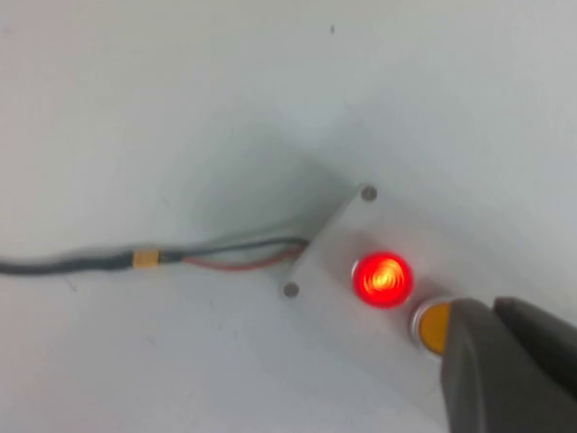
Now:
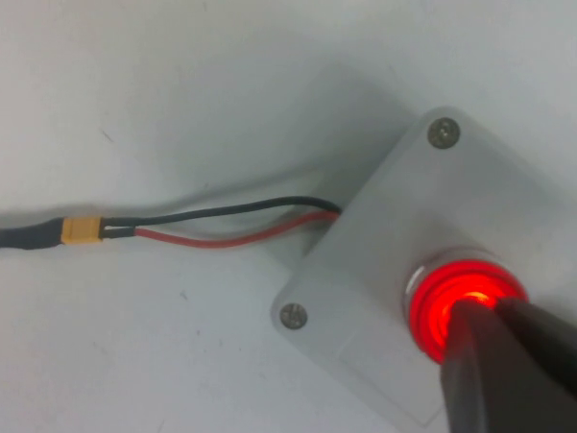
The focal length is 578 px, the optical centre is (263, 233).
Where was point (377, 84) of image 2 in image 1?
[336, 172]
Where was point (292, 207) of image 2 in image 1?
[280, 245]
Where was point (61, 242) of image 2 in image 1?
[132, 266]
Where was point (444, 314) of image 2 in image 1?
[369, 278]
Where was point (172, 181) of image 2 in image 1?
[207, 228]
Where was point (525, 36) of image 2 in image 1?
[421, 148]
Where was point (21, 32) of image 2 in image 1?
[113, 134]
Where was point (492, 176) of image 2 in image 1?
[394, 214]
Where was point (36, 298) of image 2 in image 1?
[109, 306]
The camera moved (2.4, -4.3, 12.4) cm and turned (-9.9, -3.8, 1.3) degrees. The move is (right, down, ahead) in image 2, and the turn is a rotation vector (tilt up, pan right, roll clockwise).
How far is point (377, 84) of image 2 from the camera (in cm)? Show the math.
Match in image 1: (336, 172)
Lens distortion: small
With the camera's turn undone = (336, 172) rotated by (9.9, 3.8, -1.3) degrees = (376, 65)
Disparity in y = 65 − 84 = -19 px
Pixels from centre = 65 − 233 = -168 px
Depth = (focal length × move down − pixels from centre × move ahead) / disparity = (578 × (-4.3) − (-168) × 12.4) / (-19) = (-2485.4 − (-2083.2)) / (-19) = -402.2 / (-19) = 21.2 cm
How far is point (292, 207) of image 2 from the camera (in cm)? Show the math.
Match in image 1: (280, 245)
Lens distortion: small
With the camera's turn undone = (280, 245) rotated by (9.9, 3.8, -1.3) degrees = (318, 143)
Disparity in y = 143 − 207 = -64 px
Pixels from centre = 143 − 233 = -90 px
Depth = (focal length × move down − pixels from centre × move ahead) / disparity = (578 × (-4.3) − (-90) × 12.4) / (-64) = (-2485.4 − (-1116)) / (-64) = -1369.4 / (-64) = 21.4 cm
